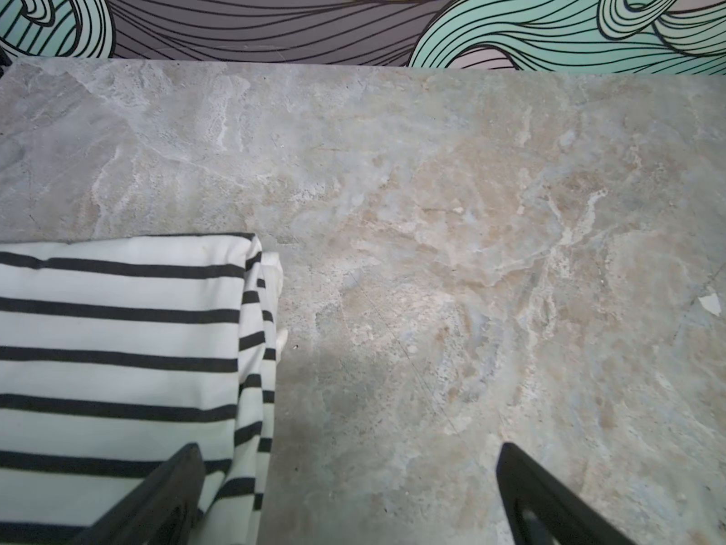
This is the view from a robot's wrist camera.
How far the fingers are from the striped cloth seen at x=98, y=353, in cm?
10.8
